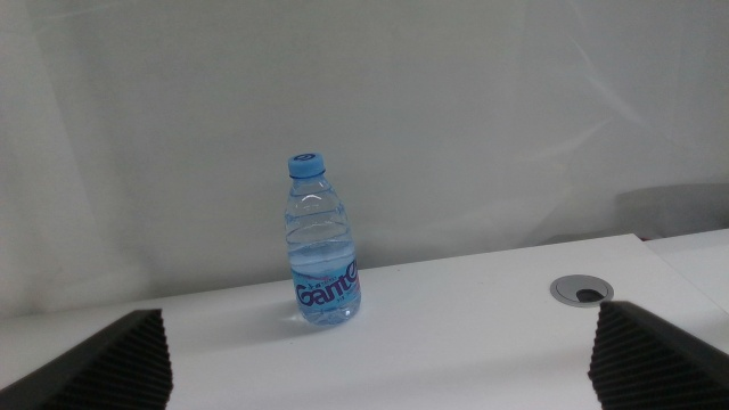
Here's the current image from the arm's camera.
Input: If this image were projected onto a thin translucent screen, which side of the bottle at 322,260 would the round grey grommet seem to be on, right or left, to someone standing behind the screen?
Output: left
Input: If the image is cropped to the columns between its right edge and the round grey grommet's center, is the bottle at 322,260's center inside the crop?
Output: no
